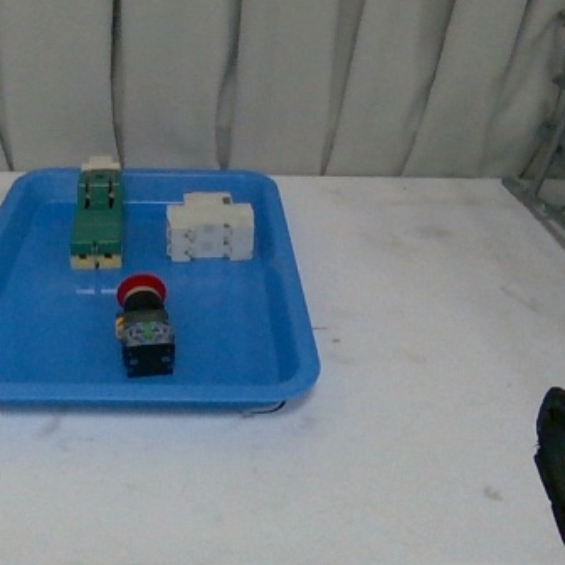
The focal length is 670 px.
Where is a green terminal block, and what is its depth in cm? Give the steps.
Position in the image: (96, 248)
Edges: (76, 213), (121, 213)
Size in pixels = 121 - 76 = 45 px
True size ≈ 4.1 cm
Distance = focal length × true size / size in pixels = 670 × 4.1 / 45 = 61.0 cm
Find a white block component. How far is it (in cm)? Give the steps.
Position in the image: (212, 226)
Edges: (167, 227), (253, 227)
Size in pixels = 253 - 167 = 86 px
True size ≈ 7.6 cm
Distance = focal length × true size / size in pixels = 670 × 7.6 / 86 = 59.2 cm
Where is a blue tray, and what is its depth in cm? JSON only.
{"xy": [29, 318], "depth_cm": 52.9}
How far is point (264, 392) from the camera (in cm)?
43.1
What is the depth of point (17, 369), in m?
0.48
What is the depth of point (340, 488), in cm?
39.7
